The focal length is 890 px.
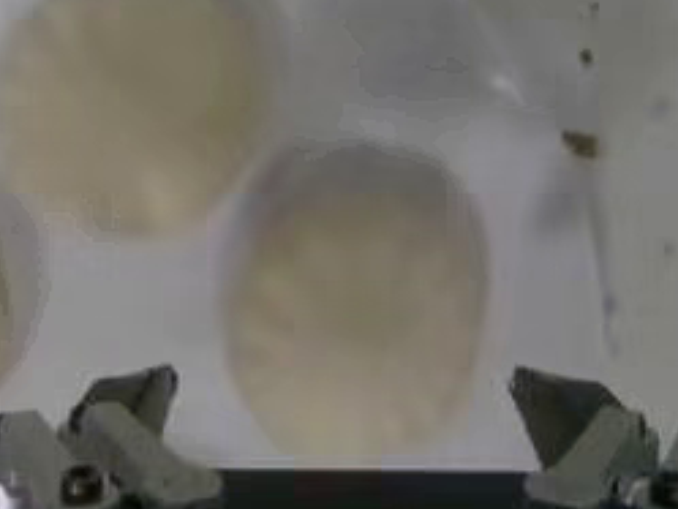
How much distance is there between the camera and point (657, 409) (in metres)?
0.30

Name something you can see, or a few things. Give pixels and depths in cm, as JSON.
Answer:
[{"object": "baozi", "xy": [355, 298], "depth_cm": 28.0}]

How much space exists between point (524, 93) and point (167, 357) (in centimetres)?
13.8

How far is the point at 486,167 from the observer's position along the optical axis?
0.28m

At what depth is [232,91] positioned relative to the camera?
26.8 centimetres

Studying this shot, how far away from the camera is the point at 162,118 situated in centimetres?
26.6

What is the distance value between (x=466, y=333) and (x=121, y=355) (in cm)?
10.7

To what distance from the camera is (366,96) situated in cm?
27.2

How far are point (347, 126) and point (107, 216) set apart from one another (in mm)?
78

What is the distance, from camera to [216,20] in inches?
10.36

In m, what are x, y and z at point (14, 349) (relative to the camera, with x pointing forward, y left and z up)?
(0.265, 0.097, -0.028)

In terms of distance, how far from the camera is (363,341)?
0.28 m

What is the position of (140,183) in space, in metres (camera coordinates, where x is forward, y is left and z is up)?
(0.267, 0.060, 0.022)

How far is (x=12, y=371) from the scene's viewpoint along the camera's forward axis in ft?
0.87

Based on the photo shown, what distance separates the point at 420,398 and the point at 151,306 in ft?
0.29
